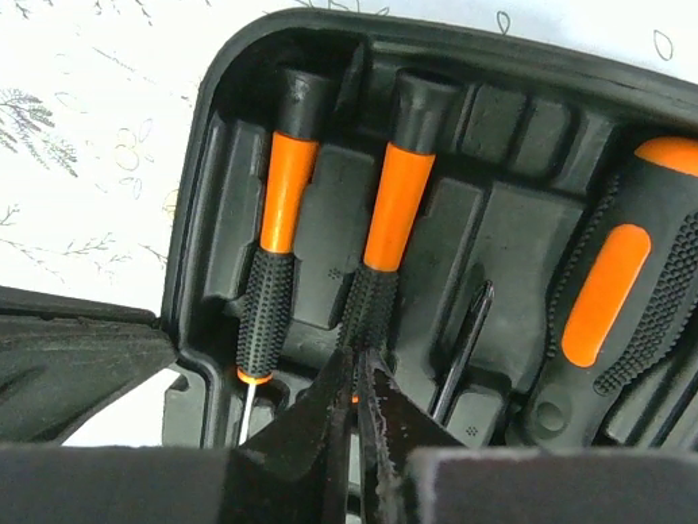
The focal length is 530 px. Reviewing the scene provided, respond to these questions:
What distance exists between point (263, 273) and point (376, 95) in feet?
0.183

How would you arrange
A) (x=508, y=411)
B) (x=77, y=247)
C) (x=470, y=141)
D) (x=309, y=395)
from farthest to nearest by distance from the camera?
(x=77, y=247) > (x=508, y=411) > (x=470, y=141) > (x=309, y=395)

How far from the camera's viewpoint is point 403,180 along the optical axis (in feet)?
0.413

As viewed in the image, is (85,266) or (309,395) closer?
(309,395)

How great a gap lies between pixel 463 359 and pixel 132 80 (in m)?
0.128

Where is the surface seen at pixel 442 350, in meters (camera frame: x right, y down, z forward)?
(0.026, 0.025, 0.147)

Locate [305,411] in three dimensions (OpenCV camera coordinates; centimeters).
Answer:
(-0.8, 2.7, 9.3)

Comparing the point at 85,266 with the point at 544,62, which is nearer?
the point at 544,62

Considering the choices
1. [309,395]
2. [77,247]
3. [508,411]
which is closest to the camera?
[309,395]

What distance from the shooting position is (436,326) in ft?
0.472

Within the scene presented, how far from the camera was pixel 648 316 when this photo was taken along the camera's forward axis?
123 mm

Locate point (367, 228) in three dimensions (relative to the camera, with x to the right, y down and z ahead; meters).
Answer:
(0.005, -0.008, 0.137)

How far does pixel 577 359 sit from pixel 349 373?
5.9 cm

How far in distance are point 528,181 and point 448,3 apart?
0.166ft

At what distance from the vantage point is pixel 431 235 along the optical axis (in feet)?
0.445

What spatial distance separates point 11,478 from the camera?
0.033m

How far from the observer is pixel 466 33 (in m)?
0.116

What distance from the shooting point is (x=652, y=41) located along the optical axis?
0.433 ft

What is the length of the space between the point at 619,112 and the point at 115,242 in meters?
0.158

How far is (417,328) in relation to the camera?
145 millimetres

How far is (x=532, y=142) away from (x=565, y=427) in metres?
0.077

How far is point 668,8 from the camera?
0.129 meters
